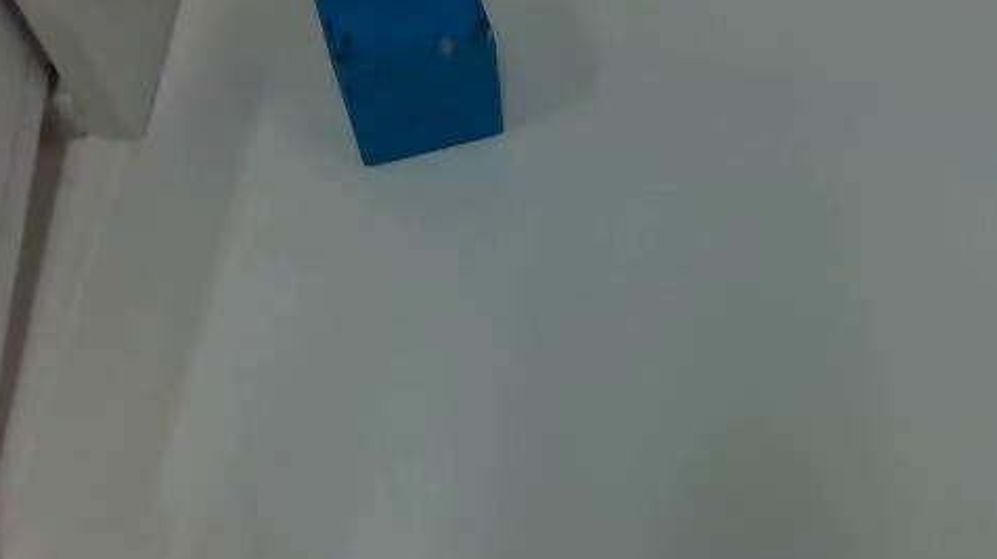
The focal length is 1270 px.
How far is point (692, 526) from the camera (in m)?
0.379
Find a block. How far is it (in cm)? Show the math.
Position in the image: (405, 45)
Opposite edges: (334, 65), (489, 21)
Size in pixels = √((489 - 334)² + (65 - 21)²) = 161 px
Real size ≈ 4.9 cm
Distance = focal length × real size / size in pixels = 1270 × 4.9 / 161 = 38.7 cm
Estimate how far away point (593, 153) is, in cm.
43.1
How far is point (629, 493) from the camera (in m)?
0.383
